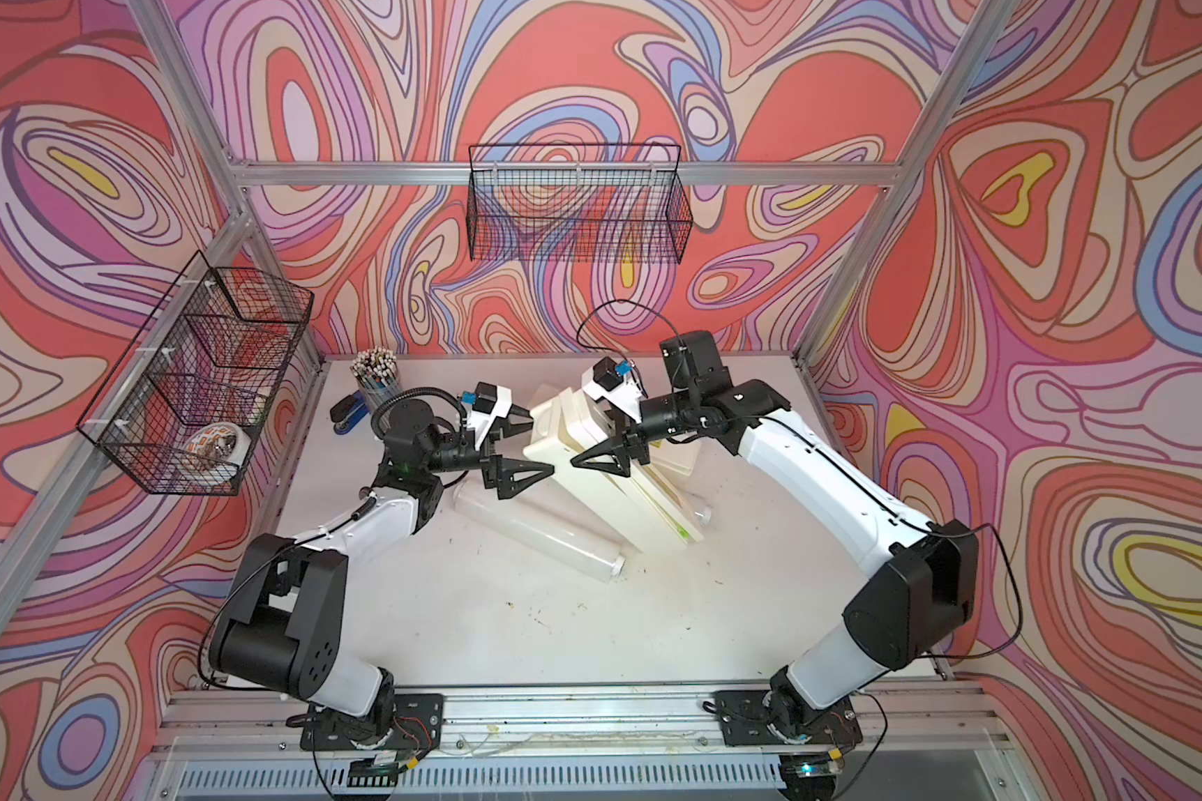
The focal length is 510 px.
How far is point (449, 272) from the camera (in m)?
1.096
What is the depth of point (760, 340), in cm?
125.2
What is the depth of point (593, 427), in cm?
65.2
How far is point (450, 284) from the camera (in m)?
1.119
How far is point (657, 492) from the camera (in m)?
0.740
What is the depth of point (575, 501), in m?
0.760
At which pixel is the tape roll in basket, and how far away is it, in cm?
(224, 442), 74.3 cm
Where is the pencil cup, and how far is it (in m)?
(375, 371), 0.950 m
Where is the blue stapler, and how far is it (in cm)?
(348, 410), 107.3 cm
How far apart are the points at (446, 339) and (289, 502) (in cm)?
49.5
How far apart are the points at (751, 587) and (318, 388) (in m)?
0.995
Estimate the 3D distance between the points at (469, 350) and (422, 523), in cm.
64.4
